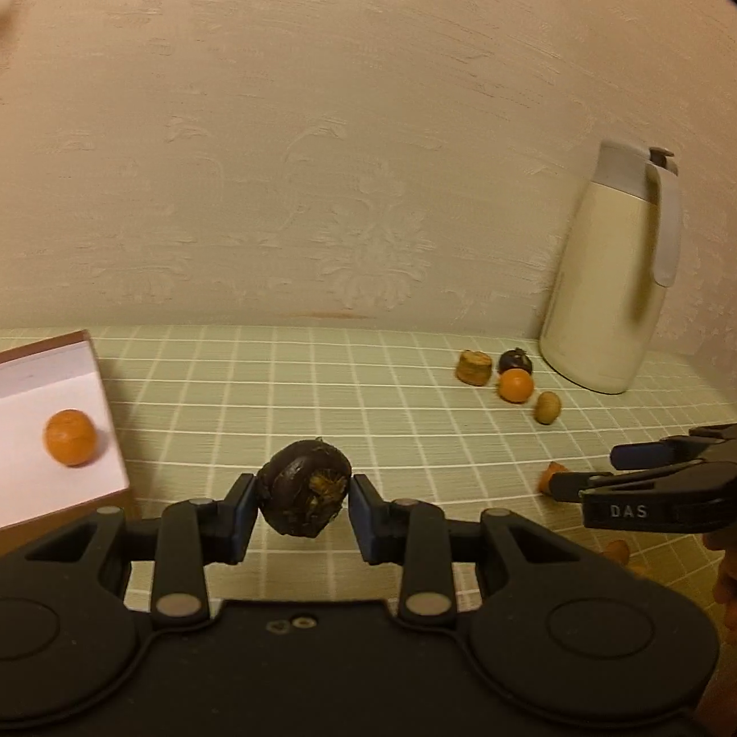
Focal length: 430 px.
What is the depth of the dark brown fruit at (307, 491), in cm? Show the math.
Actual size ≈ 3.0 cm
Endpoints: (272, 456), (334, 518)
Apparent size = √((334 - 272)² + (518 - 456)²) = 88 px
Distance from the camera = focal length × actual size / apparent size = 430 × 3.0 / 88 = 14.7 cm
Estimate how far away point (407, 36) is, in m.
0.310
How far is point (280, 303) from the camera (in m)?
0.467
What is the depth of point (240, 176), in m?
0.389
